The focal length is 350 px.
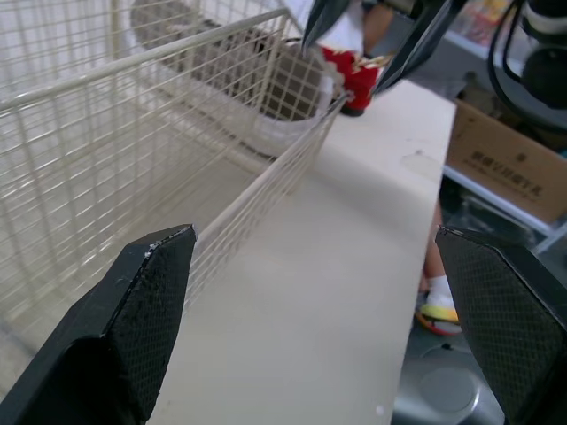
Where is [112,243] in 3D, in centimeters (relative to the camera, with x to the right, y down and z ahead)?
(-11.9, 2.3, 24.1)

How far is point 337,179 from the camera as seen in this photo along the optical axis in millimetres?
382

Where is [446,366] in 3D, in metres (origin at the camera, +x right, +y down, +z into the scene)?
(0.190, 0.183, 0.402)

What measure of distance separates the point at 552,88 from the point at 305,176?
224 mm

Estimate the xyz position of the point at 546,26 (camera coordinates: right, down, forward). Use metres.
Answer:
(0.202, -0.141, 0.267)

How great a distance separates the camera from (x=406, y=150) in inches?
18.97

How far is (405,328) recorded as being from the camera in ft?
0.91

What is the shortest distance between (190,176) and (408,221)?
229 millimetres

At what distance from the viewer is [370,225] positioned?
0.35 m

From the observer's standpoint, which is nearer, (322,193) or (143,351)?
(143,351)

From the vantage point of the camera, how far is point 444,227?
99 mm

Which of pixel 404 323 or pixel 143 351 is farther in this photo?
pixel 404 323

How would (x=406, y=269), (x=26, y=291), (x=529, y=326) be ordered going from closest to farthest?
(x=529, y=326) < (x=26, y=291) < (x=406, y=269)

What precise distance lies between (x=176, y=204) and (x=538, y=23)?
317mm

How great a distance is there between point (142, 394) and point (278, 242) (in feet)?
0.75

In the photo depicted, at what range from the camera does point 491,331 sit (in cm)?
7.4

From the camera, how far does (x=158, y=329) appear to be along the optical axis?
0.240ft

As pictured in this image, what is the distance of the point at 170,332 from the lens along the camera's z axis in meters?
0.08

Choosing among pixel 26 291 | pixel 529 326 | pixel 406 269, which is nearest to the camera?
pixel 529 326

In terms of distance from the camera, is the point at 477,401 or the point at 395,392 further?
the point at 477,401

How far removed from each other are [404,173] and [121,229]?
0.33 meters

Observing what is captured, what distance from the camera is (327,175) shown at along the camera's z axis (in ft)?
1.24

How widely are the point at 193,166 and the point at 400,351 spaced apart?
0.758ft
